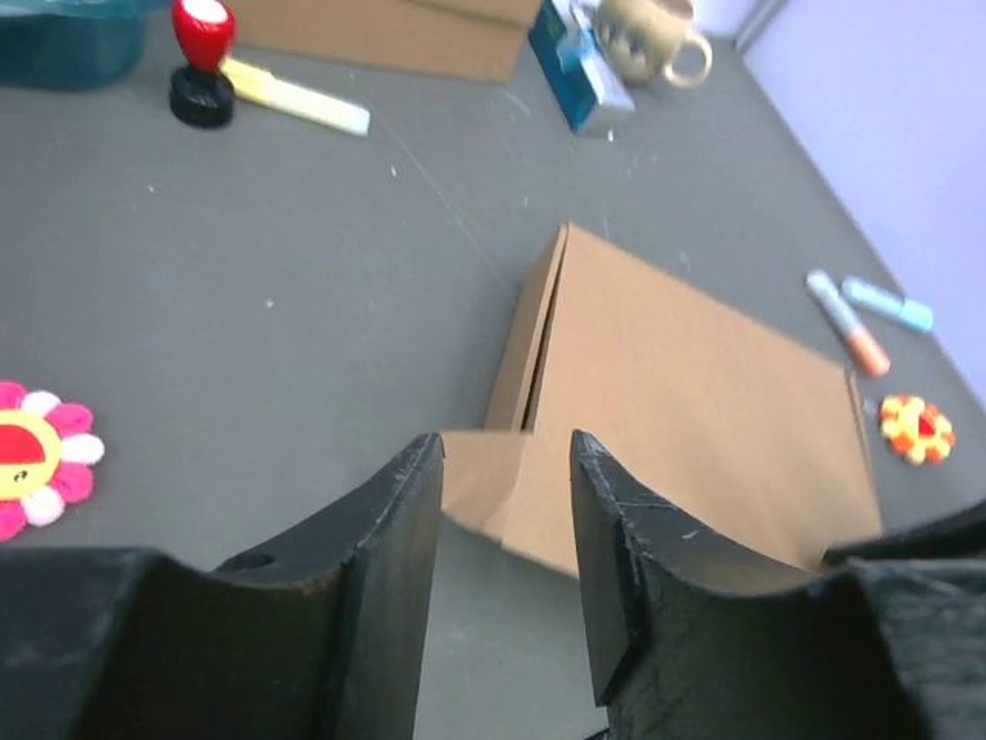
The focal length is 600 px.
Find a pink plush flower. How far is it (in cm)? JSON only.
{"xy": [50, 447], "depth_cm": 26.9}
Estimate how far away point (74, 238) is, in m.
0.339
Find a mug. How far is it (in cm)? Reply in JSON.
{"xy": [641, 34], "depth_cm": 61.1}
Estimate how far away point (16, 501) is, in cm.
25.8
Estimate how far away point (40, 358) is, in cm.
30.2
